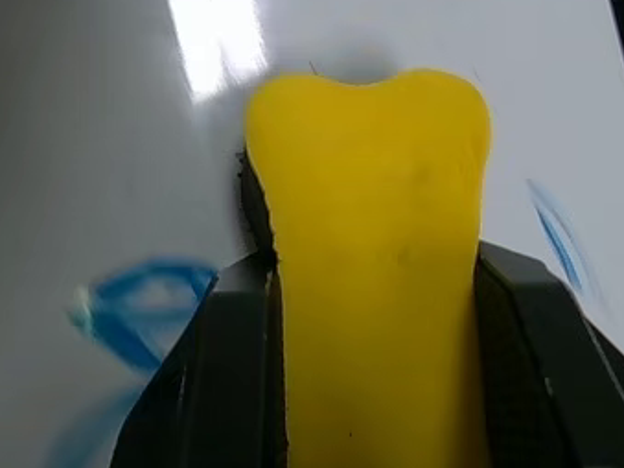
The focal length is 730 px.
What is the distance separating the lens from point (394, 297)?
0.285ft

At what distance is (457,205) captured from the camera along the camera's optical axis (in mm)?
90

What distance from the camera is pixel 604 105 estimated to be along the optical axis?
0.422ft

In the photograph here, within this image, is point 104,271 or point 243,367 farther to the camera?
point 104,271

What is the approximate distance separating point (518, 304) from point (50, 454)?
7.1 cm

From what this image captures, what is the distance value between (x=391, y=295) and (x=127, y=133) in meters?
0.049

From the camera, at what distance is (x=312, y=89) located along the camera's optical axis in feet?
0.309

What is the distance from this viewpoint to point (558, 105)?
0.126 meters

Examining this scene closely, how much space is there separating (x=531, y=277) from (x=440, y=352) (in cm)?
1.4

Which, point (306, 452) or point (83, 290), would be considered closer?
point (306, 452)

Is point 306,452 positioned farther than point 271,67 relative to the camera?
No

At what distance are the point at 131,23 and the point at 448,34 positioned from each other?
5.2 centimetres

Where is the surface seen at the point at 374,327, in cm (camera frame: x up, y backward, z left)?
(-1.1, -8.6, -0.7)

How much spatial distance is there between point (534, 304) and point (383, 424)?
0.070ft

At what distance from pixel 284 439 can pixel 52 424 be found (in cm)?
4.8

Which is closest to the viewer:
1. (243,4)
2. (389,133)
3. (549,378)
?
(549,378)

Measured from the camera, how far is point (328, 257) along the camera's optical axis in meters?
0.088

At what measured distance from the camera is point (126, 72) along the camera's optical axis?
11.0 centimetres

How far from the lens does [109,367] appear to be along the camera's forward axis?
109 millimetres

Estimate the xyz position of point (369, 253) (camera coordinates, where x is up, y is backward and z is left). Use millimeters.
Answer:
(-2, -88, -7)

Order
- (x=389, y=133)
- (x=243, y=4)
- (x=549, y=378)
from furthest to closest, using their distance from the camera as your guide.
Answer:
(x=243, y=4) > (x=389, y=133) > (x=549, y=378)

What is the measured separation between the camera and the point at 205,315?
0.256ft

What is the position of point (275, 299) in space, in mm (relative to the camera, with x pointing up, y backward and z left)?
(-8, -85, 4)
